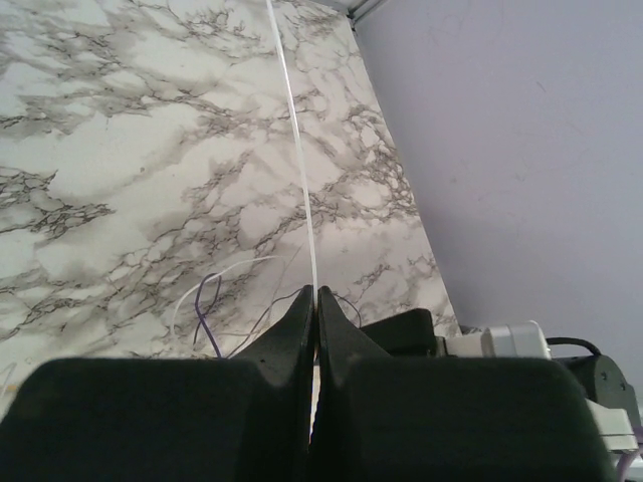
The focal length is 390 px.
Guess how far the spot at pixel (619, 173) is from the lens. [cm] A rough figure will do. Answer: roughly 63cm
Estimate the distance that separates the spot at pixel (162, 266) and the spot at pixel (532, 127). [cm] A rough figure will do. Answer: roughly 65cm
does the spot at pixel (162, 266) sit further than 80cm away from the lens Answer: no
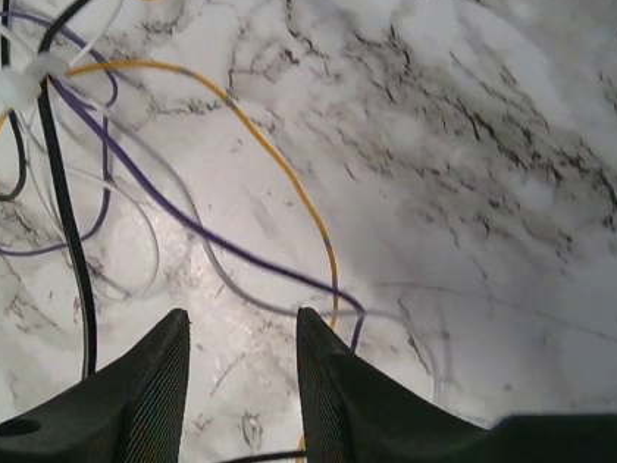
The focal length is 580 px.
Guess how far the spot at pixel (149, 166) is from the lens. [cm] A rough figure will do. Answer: roughly 22cm
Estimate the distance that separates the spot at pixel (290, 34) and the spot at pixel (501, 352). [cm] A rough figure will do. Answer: roughly 12cm
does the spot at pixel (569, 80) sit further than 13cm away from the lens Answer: yes
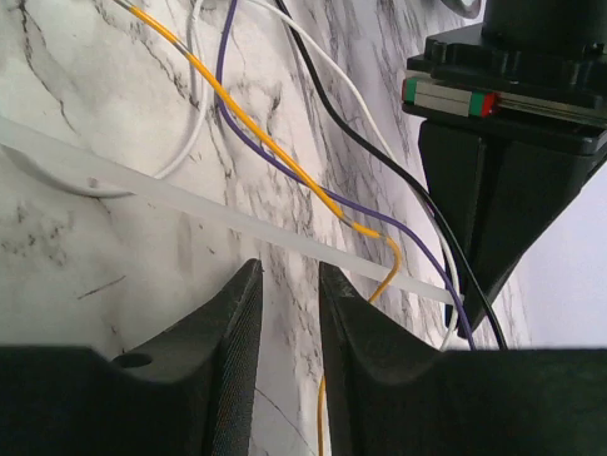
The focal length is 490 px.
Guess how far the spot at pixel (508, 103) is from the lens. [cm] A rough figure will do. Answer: roughly 15cm
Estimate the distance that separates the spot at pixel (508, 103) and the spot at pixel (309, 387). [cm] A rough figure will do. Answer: roughly 12cm
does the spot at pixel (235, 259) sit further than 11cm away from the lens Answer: yes
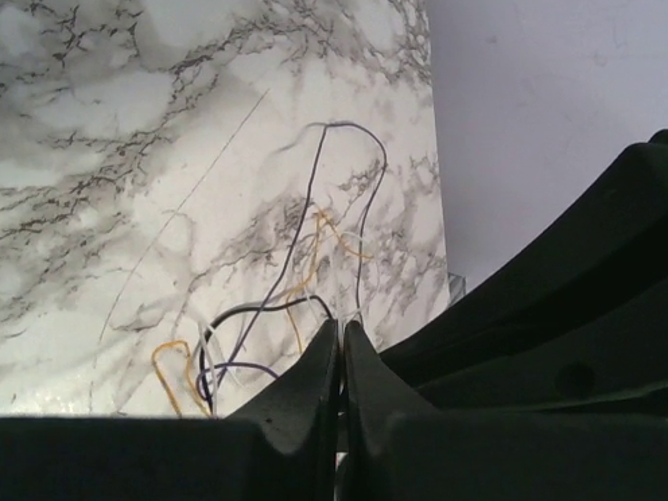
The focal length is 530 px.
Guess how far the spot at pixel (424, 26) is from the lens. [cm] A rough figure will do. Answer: roughly 59cm
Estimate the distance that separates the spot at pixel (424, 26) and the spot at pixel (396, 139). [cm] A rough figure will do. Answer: roughly 16cm
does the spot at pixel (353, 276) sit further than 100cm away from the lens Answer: no
